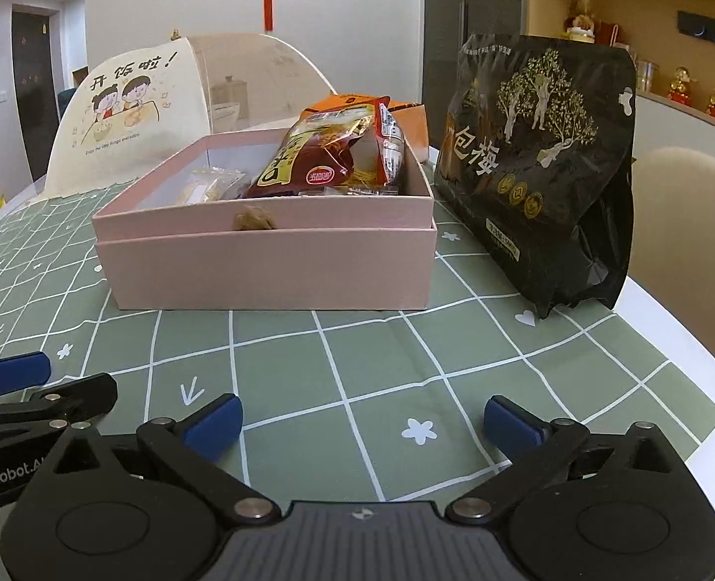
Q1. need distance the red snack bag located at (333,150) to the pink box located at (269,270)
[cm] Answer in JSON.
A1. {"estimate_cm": 12.0}

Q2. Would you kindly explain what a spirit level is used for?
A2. A spirit level is used to check whether a surface is perfectly horizontal or vertical.

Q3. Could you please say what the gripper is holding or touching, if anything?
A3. Nothing; its jaws are empty.

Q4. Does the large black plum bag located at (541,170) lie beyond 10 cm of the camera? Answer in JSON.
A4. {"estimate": true}

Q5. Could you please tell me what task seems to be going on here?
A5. The robot seems to be sorting or picking up packaged items on a table.

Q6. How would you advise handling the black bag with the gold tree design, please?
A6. Grip it gently and keep it upright.

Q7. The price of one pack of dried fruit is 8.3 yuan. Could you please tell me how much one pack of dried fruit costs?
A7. One pack of dried fruit costs 8.3 yuan.

